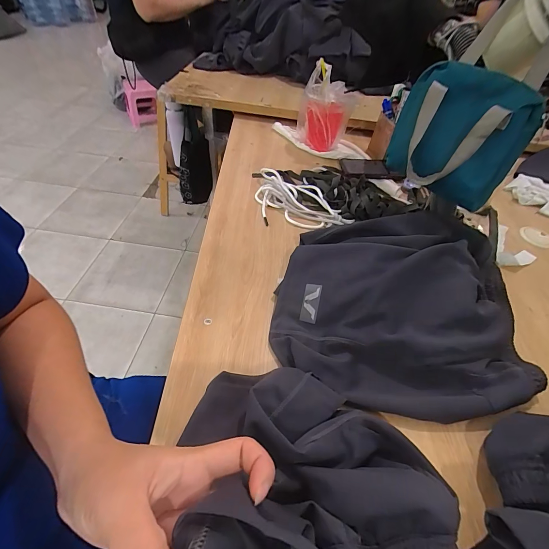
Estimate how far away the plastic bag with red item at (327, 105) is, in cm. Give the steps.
Opposite edges: (331, 66), (301, 141)
Actual span ≈ 21.1 cm
Span in the image = √((331 − 301)² + (141 − 66)²) = 81 px
Focal length ≈ 310 px
Depth = focal length × actual span ÷ span in the image = 310 × 21.1 ÷ 81 = 80.8 cm
